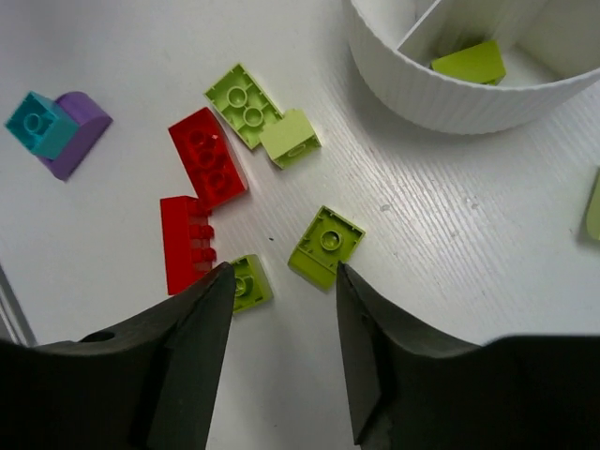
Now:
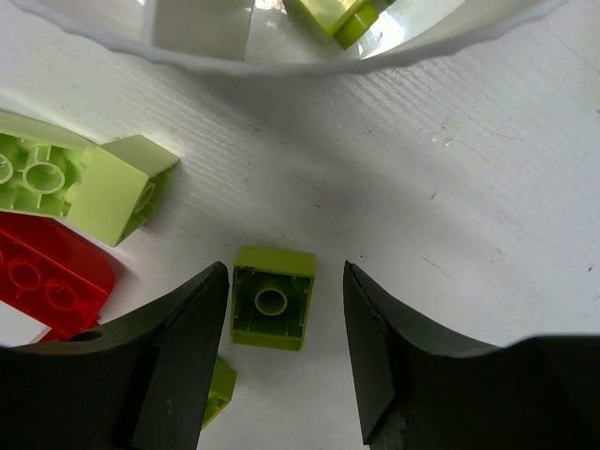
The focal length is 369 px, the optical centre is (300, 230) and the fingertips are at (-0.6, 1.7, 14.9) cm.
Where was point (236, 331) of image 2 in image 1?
[298, 250]
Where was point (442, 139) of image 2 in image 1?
[472, 203]
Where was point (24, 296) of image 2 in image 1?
[196, 171]
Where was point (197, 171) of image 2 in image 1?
[326, 157]
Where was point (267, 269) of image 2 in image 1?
[340, 215]
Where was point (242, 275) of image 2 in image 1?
[323, 214]
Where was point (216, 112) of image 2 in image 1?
[354, 133]
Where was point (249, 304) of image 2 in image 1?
[317, 235]
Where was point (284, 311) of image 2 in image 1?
[336, 249]
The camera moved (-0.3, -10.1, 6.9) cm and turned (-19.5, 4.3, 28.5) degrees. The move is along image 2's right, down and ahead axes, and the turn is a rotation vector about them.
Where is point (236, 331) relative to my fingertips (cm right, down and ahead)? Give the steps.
In image 1: (298, 250)
Lens distortion: small
Corrected for the turn = (298, 250) rotated by (19.5, -4.3, -28.5) degrees = (249, 132)
Disparity in y = 132 − 331 = -199 px
Pixels from centre = 132 − 230 = -98 px
Depth = (focal length × move down − pixels from centre × move ahead) ÷ disparity = (369 × (-10.1) − (-98) × 6.9) ÷ (-199) = (-3726.9 − (-676.2)) ÷ (-199) = -3050.7 ÷ (-199) = 15.3 cm
Right of the camera = (x − centre x) × depth ÷ focal length = (236 − 300) × 15.3 ÷ 369 = -2.7 cm
Down from the camera = (y − centre y) × depth ÷ focal length = (331 − 230) × 15.3 ÷ 369 = 4.2 cm
Offset = (right, down, depth) − fingertips = (-2.7, 4.2, 15.3) − (-0.6, 1.7, 14.9) = (-2.1, 2.5, 0.4) cm
Between the fingers? no
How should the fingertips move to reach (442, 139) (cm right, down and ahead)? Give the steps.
In image 1: (472, 203)
Lens distortion: small
Corrected for the turn = (472, 203) rotated by (19.5, -4.3, -28.5) degrees = (390, -7)
Disparity in y = -7 − 139 = -146 px
Pixels from centre = -7 − 230 = -237 px
Depth = (focal length × move down − pixels from centre × move ahead) ÷ disparity = (369 × (-10.1) − (-237) × 6.9) ÷ (-146) = (-3726.9 − (-1635.3)) ÷ (-146) = -2091.6 ÷ (-146) = 14.3 cm
Right of the camera = (x − centre x) × depth ÷ focal length = (442 − 300) × 14.3 ÷ 369 = 5.5 cm
Down from the camera = (y − centre y) × depth ÷ focal length = (139 − 230) × 14.3 ÷ 369 = -3.5 cm
Offset = (right, down, depth) − fingertips = (5.5, -3.5, 14.3) − (-0.6, 1.7, 14.9) = (6.1, -5.2, -0.6) cm
Between the fingers? no
